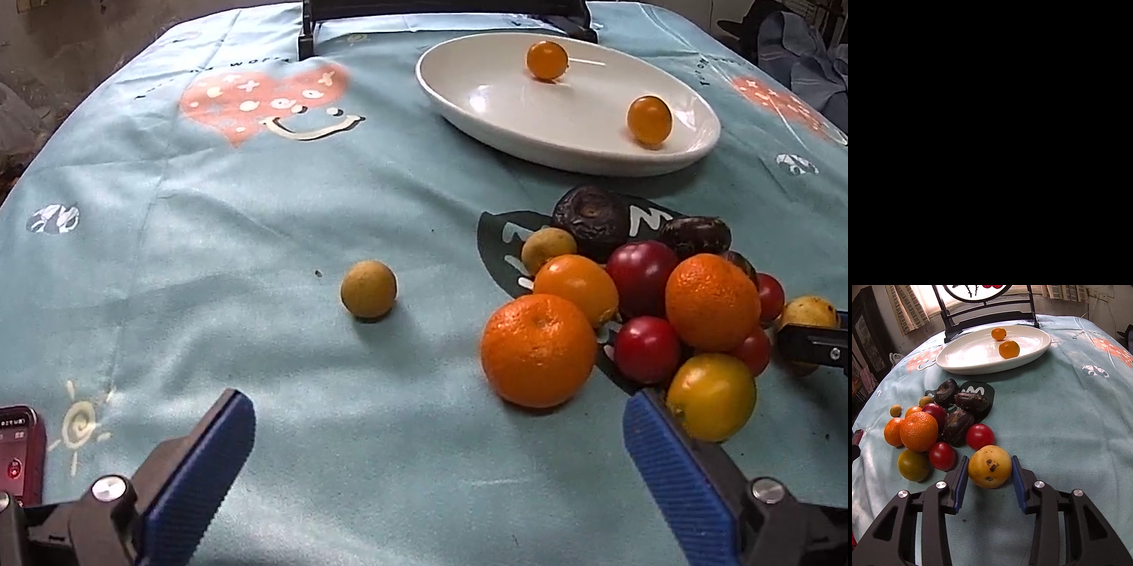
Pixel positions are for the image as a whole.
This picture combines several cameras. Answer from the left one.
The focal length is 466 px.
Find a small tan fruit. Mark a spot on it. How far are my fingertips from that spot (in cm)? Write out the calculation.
Where the fingertips would meet: at (435, 381), depth ≈ 13.1 cm
Small tan fruit: at (367, 287), depth ≈ 20.7 cm
Forward = object depth - fingertip depth = 20.7 - 13.1 = 7.6 cm
Right of the fingertips ≈ -3.1 cm
Down from the fingertips ≈ -2.2 cm
Total distance = √(forward² + right² + down²) = √(7.6² + (-3.1)² + (-2.2)²) = 8.5 cm
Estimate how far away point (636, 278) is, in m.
0.202
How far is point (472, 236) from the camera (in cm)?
25.7
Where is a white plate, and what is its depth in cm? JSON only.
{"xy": [514, 142], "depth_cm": 27.6}
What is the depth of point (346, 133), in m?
0.334
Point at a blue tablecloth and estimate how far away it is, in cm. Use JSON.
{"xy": [212, 235], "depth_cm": 24.8}
